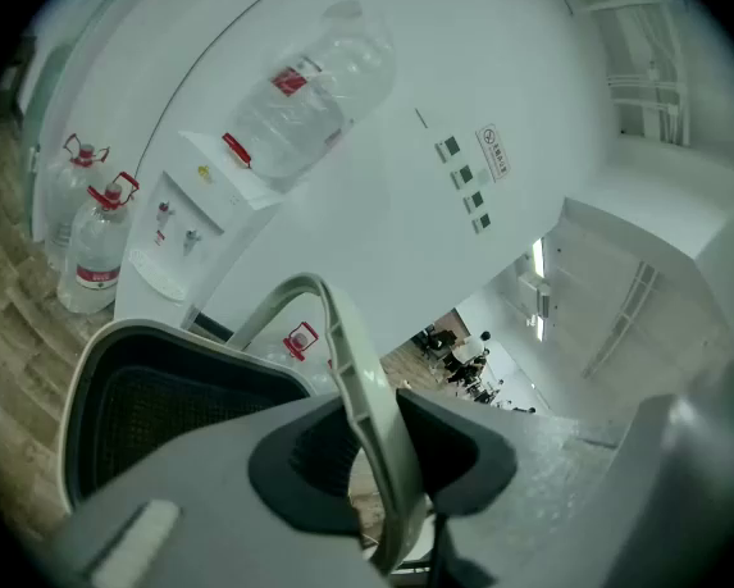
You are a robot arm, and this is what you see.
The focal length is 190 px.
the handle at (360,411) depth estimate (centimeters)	8
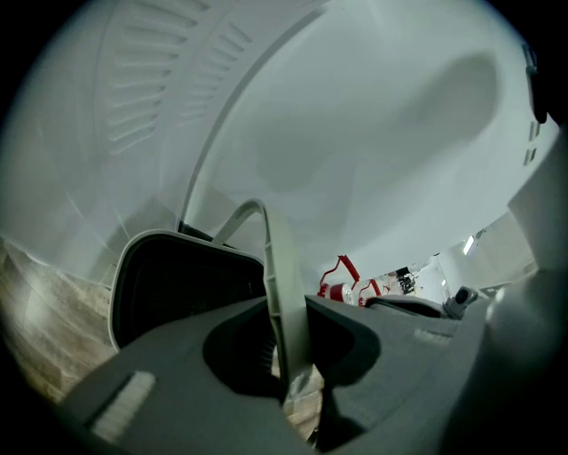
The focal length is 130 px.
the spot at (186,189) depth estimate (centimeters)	29
